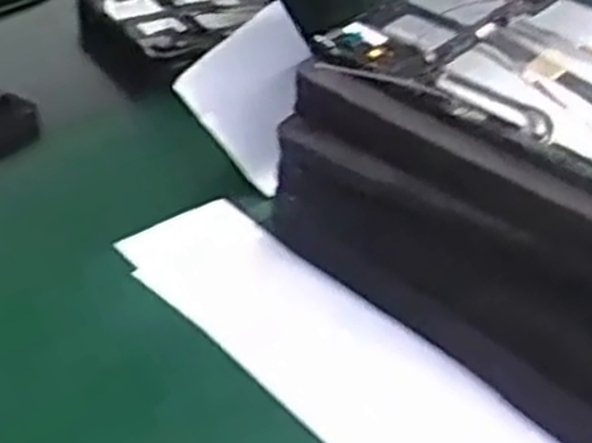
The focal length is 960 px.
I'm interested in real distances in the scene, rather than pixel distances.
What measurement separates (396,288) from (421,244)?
0.125 ft

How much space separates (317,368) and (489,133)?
16.7 centimetres

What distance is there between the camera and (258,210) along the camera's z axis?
56.5 cm

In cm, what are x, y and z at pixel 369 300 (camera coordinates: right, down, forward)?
(3.9, 4.2, 50.4)

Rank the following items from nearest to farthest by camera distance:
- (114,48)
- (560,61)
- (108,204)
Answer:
(560,61), (108,204), (114,48)

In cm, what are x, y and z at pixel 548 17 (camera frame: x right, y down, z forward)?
(13.7, -11.1, 51.3)

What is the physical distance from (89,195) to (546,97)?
276 mm

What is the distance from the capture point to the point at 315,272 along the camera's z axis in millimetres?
525

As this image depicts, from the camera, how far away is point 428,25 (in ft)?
1.627

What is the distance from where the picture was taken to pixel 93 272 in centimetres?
51.3

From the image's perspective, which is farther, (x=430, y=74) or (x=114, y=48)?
(x=114, y=48)

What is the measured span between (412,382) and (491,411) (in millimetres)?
46

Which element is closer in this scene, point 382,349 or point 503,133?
point 503,133

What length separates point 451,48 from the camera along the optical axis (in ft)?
1.579

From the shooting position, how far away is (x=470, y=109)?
440mm

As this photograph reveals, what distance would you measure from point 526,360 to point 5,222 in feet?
0.995

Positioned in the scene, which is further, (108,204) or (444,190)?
(108,204)

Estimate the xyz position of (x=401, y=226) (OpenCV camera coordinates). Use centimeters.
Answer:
(5.1, 0.2, 45.6)

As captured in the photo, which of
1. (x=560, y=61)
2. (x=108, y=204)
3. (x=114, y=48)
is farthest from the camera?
(x=114, y=48)

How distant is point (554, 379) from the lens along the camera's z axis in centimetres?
44.1

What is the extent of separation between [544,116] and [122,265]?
23.4 cm

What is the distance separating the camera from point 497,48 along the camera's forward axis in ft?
1.575

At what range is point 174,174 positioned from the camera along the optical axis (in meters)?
0.586
